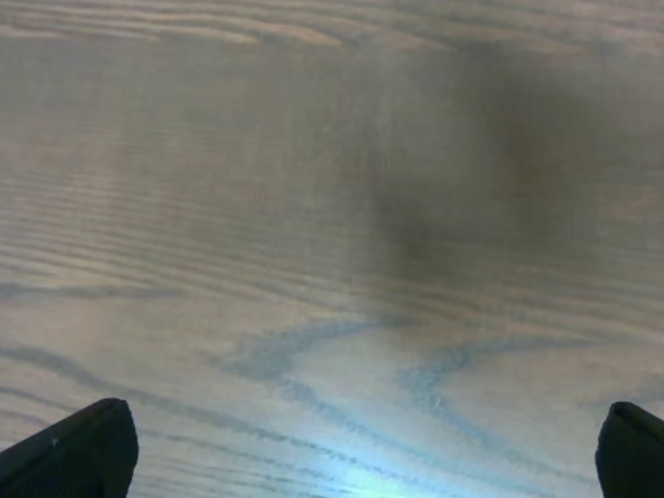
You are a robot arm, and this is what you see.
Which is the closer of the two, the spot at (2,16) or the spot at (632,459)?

The spot at (632,459)

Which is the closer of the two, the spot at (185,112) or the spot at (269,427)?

The spot at (269,427)

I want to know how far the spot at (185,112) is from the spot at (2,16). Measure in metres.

0.185 m

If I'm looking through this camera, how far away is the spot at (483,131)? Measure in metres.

0.311 m

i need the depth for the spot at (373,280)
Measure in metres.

0.303 m

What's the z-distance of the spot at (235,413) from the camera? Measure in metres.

0.302 m

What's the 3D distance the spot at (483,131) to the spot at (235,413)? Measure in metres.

0.229 m

